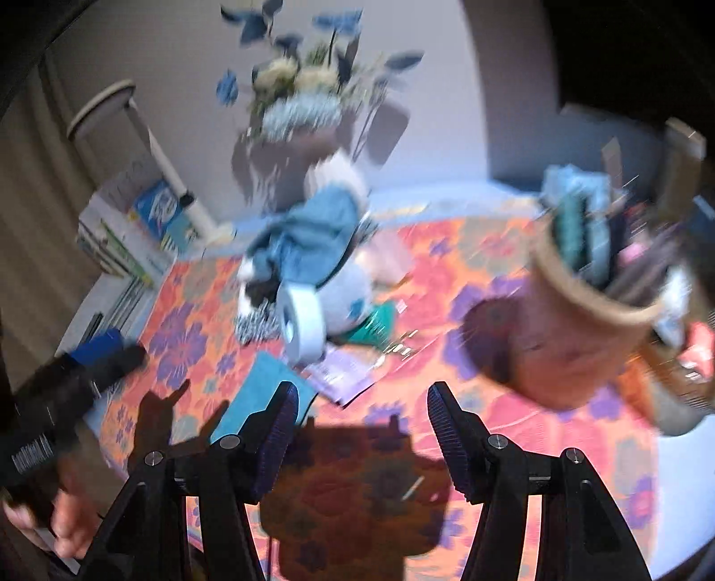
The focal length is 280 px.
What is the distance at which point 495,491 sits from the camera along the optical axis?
0.176 feet

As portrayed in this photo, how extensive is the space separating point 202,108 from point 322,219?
0.45 meters

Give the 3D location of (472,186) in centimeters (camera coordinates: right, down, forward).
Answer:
(19.3, -22.3, 41.2)

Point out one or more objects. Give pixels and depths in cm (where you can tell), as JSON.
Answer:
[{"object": "tablecloth", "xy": [504, 429]}, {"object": "teal cloth", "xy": [254, 398], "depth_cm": 26.6}, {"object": "brown basket", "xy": [576, 330], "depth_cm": 10.7}, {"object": "roll", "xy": [302, 324], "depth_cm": 19.9}]

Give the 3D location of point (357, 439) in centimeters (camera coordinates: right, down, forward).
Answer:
(-0.3, 10.3, 21.2)

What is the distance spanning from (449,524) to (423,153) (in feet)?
1.66

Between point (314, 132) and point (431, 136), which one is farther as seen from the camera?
point (431, 136)

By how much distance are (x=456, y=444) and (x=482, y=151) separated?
1.554 feet

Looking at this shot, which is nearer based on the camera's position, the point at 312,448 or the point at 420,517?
the point at 420,517

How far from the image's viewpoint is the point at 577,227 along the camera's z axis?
116 millimetres

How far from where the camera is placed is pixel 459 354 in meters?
0.23

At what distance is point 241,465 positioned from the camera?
6.8 centimetres

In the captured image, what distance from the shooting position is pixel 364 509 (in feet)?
0.57

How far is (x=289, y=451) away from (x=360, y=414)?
0.07 meters

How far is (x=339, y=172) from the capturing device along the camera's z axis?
0.35 m

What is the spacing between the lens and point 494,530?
0.04 meters

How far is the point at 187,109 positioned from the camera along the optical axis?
1.157 ft

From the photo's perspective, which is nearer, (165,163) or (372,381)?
(372,381)
